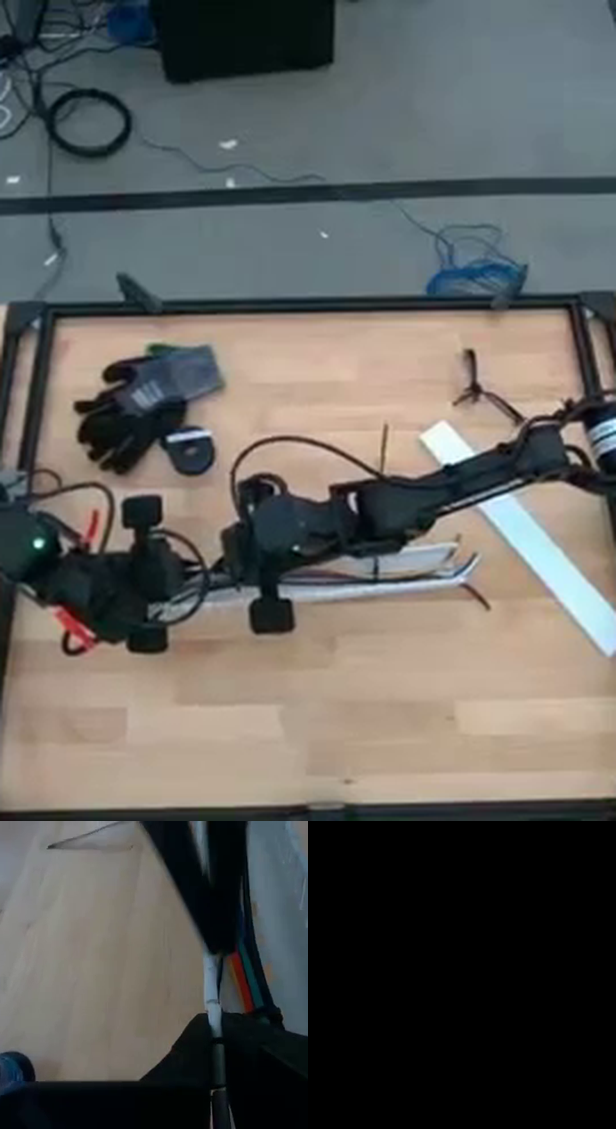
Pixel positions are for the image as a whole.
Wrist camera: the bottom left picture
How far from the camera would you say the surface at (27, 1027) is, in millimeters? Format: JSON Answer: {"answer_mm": 258}
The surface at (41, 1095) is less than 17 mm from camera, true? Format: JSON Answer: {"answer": false}
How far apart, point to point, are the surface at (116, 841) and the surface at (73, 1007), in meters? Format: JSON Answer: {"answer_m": 0.20}
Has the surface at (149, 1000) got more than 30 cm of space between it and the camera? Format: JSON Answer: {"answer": false}
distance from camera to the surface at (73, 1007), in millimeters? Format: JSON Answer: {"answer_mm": 247}
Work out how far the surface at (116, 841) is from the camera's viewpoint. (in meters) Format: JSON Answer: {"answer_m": 0.33}
